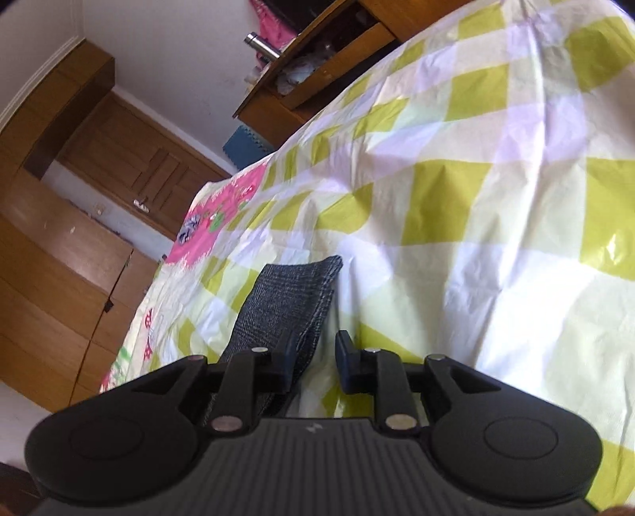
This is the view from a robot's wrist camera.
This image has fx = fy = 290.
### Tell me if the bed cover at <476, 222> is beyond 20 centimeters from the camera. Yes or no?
No.

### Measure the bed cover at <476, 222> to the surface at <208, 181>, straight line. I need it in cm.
Approx. 306.2 centimeters.

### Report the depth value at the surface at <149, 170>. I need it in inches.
Approx. 97.1 inches.

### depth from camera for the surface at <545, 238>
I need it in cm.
Approx. 9.8 centimeters.

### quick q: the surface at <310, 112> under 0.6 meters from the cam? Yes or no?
No.

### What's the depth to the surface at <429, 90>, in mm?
Approx. 211 millimeters.

